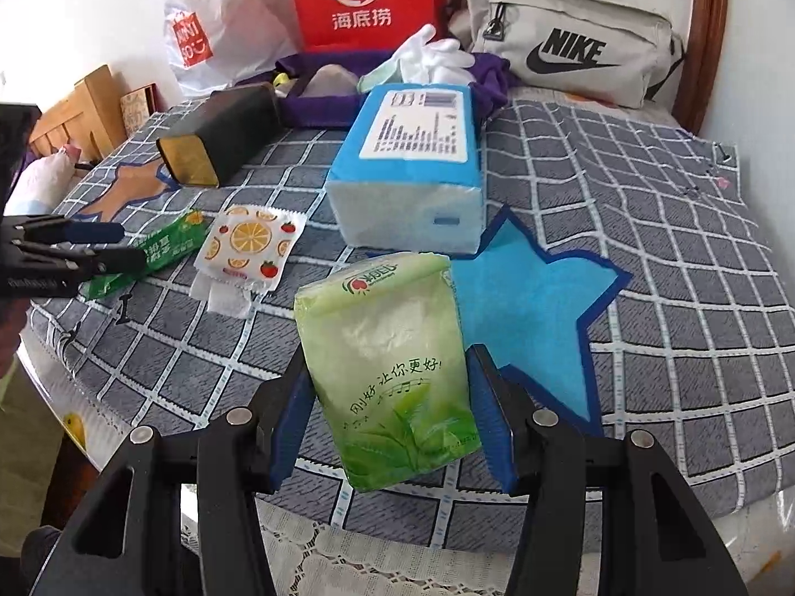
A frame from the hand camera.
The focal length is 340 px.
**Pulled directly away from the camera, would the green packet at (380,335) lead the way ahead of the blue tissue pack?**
no

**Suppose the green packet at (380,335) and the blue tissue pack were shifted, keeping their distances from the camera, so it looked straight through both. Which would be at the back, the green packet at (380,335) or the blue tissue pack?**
the blue tissue pack

